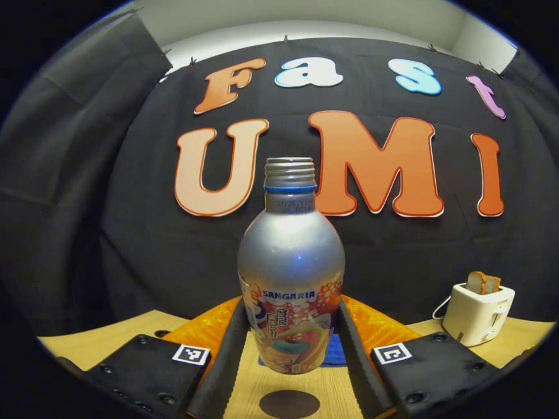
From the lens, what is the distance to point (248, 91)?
325 mm

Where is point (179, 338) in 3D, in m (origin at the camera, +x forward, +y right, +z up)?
(0.077, -0.053, -0.077)

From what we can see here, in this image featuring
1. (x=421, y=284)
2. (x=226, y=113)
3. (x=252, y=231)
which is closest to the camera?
(x=252, y=231)

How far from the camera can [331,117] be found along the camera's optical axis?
256 millimetres

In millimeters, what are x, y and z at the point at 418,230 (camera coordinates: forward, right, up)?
(205, 168, -29)

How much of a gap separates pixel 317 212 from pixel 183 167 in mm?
259

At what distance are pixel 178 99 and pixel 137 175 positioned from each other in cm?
23.4

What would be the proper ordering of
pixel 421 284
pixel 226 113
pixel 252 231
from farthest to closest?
pixel 226 113 > pixel 421 284 > pixel 252 231

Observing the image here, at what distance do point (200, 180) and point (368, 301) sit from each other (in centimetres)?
29.0

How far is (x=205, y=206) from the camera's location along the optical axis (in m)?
0.26

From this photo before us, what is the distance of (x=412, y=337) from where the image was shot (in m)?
0.07

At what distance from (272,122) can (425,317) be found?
40.4cm

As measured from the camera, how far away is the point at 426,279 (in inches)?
7.96

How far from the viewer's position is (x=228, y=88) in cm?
34.6

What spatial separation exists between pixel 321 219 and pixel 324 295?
46 millimetres

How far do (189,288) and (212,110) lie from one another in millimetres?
344

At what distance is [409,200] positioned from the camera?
208 mm

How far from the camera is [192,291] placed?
0.800 feet

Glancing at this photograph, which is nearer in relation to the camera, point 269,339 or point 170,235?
point 269,339

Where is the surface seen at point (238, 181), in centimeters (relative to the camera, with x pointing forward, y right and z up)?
(25.7, -5.2, 4.1)

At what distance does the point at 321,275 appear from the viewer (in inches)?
3.63

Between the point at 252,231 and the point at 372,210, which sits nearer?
the point at 252,231

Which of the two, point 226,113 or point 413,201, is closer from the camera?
point 413,201
